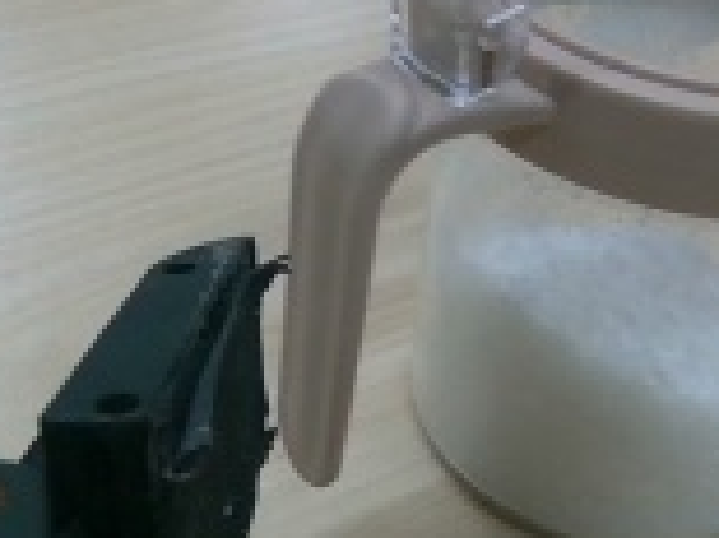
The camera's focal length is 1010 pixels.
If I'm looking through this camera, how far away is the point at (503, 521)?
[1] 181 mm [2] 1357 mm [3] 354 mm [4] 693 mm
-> 1
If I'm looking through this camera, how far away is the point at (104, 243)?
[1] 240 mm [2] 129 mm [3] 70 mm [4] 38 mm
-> 1
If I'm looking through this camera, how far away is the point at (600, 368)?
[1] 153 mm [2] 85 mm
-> 1
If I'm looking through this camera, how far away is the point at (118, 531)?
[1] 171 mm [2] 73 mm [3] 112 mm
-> 2
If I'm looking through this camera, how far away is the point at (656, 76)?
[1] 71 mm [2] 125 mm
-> 2
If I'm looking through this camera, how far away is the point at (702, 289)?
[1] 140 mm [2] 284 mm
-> 1
